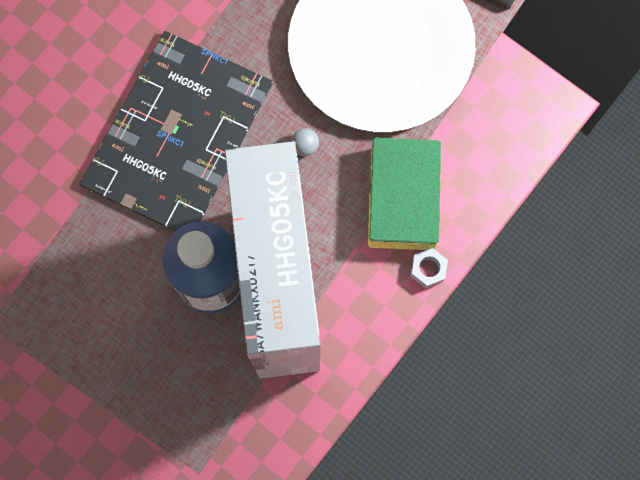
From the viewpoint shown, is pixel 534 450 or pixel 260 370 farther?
pixel 534 450

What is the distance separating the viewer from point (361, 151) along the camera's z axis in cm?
111.5

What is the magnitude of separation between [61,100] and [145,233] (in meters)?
0.164

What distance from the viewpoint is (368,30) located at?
1138mm

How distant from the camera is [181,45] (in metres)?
1.129

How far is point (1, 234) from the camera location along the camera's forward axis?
1096 mm

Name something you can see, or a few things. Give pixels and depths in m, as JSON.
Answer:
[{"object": "nut", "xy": [437, 260], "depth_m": 1.078}, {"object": "bottle", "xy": [202, 266], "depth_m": 0.953}]

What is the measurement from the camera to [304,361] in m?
0.967

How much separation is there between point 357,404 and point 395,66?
1.120 feet

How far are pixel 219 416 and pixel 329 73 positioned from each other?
35.7cm

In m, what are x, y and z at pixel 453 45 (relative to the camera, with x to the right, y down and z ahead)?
(0.135, -0.196, 1.126)

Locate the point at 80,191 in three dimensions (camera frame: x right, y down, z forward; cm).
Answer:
(-23.7, -4.8, 110.5)

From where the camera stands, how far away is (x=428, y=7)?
3.735 ft

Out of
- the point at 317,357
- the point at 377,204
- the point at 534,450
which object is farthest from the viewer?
the point at 534,450

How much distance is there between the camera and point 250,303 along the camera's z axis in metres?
0.876

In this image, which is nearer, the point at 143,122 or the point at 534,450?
the point at 143,122

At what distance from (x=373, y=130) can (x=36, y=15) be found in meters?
0.368

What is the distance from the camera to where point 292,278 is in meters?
0.881
